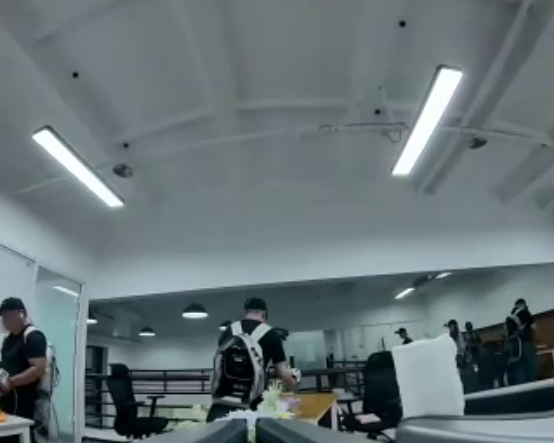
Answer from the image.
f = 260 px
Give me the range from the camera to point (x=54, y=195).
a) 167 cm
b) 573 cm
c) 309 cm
c
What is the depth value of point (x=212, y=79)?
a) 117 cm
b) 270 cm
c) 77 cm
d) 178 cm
b
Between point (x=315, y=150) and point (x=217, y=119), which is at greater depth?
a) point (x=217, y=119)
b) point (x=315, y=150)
b
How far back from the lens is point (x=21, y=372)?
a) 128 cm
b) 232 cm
a
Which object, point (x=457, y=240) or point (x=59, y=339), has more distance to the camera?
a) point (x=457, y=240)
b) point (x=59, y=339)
a
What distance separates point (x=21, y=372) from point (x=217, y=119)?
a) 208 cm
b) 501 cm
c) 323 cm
c
